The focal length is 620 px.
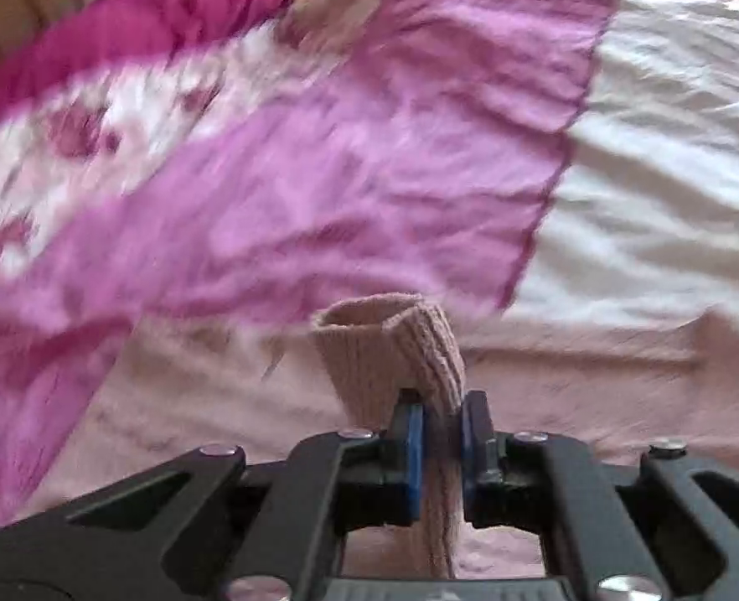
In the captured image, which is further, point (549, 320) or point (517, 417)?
point (549, 320)

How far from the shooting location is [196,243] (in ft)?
1.555

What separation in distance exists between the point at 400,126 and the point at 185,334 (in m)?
0.393

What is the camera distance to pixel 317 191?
21.17 inches

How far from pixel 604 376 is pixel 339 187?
1.048 ft

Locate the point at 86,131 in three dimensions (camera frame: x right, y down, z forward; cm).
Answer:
(-37.2, -21.0, 73.3)

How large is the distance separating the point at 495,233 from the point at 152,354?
24.9 cm

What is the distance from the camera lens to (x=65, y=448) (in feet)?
0.960

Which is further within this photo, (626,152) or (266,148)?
(266,148)

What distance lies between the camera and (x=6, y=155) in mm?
655

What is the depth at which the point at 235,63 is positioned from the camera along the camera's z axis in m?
1.016

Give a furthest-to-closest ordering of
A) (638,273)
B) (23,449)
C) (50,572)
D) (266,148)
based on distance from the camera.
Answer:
(266,148)
(638,273)
(23,449)
(50,572)

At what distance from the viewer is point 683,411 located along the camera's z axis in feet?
0.863

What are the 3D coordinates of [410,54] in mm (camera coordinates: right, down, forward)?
(53, -342, 827)

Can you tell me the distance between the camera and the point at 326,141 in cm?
64.4

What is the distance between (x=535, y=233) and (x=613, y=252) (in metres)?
0.059

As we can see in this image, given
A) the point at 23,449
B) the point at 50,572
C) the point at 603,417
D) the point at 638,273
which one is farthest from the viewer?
the point at 638,273

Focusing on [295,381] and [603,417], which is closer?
[603,417]

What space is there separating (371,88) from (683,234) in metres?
0.529

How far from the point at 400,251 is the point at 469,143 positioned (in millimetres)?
209

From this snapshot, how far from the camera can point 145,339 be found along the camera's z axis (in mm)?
355

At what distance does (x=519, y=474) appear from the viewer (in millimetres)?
97

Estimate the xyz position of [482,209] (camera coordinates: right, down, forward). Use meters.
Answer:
(0.086, -0.070, 0.471)
